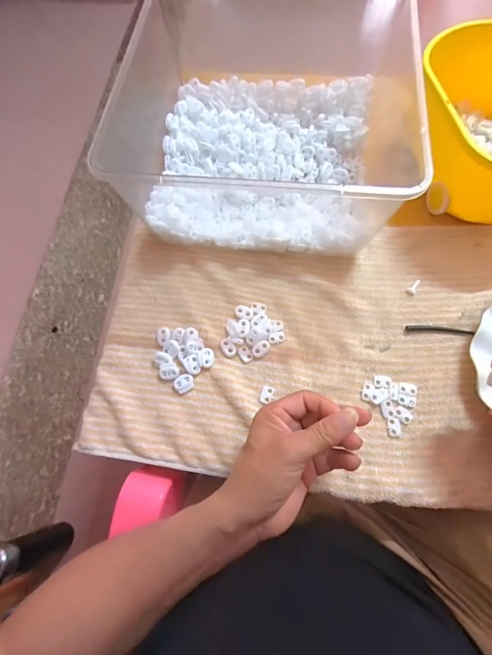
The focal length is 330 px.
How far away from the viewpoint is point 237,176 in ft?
1.450

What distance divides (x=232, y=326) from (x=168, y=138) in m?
0.265

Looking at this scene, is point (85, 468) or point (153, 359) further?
point (85, 468)

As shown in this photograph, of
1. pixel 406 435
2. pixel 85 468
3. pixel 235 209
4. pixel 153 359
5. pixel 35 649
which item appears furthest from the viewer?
pixel 85 468

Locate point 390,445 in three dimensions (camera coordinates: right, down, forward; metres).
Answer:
(0.149, 0.121, 0.342)

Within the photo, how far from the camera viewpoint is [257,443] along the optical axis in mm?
279

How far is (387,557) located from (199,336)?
0.311m

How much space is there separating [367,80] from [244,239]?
0.274m

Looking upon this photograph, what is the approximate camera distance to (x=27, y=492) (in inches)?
30.79

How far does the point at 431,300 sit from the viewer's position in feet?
1.288

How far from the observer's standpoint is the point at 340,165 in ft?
1.452

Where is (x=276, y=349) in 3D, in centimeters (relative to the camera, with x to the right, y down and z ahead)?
(3.5, 2.5, 38.1)

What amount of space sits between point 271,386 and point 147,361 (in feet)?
0.476

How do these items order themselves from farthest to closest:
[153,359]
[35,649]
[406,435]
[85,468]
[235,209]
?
1. [85,468]
2. [235,209]
3. [153,359]
4. [406,435]
5. [35,649]

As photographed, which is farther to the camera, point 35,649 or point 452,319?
point 452,319

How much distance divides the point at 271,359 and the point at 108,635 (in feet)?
0.891

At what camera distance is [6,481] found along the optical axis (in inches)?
32.00

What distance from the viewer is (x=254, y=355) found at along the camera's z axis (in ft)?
1.241

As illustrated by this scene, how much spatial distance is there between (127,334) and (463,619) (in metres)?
0.455

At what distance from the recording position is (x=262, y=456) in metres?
0.266

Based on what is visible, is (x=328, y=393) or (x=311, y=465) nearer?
(x=311, y=465)

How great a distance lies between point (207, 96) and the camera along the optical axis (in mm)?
466

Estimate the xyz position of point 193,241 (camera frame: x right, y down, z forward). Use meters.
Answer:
(-0.065, -0.106, 0.408)
